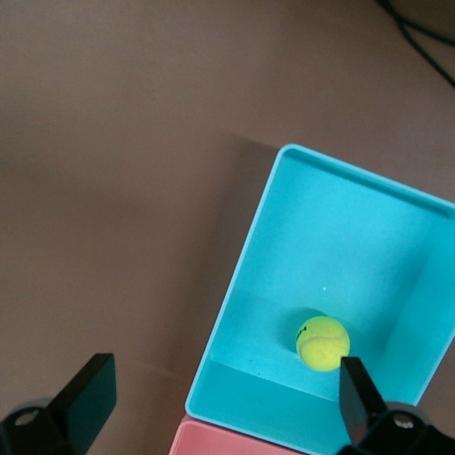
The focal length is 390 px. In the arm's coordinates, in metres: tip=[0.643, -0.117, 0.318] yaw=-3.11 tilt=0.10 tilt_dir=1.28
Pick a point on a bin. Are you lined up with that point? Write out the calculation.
Bin: at (353, 244)
Going straight down, the gripper lands at: (250, 237)
Offset right in the picture ≈ 0.127 m
Offset up in the picture ≈ -0.034 m
Picture right, in the arm's axes = (cos(yaw), sin(yaw)) = (cos(-3.11), sin(-3.11)) = (-1.000, -0.032)
Picture up, in the arm's axes = (-sin(yaw), cos(yaw)) = (0.032, -1.000)
Move = offset right * picture right + offset up * picture up = 0.127 * (-1.000, -0.032) + (-0.034) * (0.032, -1.000) = (-0.128, 0.030) m
Target = tip + move = (0.643, -0.117) + (-0.128, 0.030) = (0.515, -0.087) m
Length of the move = sqrt((-0.128)^2 + 0.030^2) = 0.131 m
Lined up (within 0.02 m)? 0.131 >= 0.02, so no
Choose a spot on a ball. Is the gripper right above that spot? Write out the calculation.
Ball: at (321, 343)
Going straight down, the gripper lands at: (250, 237)
Offset right in the picture ≈ 0.082 m
Offset up in the picture ≈ -0.140 m
Picture right, in the arm's axes = (cos(yaw), sin(yaw)) = (cos(-3.11), sin(-3.11)) = (-1.000, -0.032)
Picture up, in the arm's axes = (-sin(yaw), cos(yaw)) = (0.032, -1.000)
Move = offset right * picture right + offset up * picture up = 0.082 * (-1.000, -0.032) + (-0.140) * (0.032, -1.000) = (-0.086, 0.137) m
Target = tip + move = (0.643, -0.117) + (-0.086, 0.137) = (0.557, 0.020) m
Length of the move = sqrt((-0.086)^2 + 0.137^2) = 0.162 m
Lined up (within 0.02 m)? 0.162 >= 0.02, so no
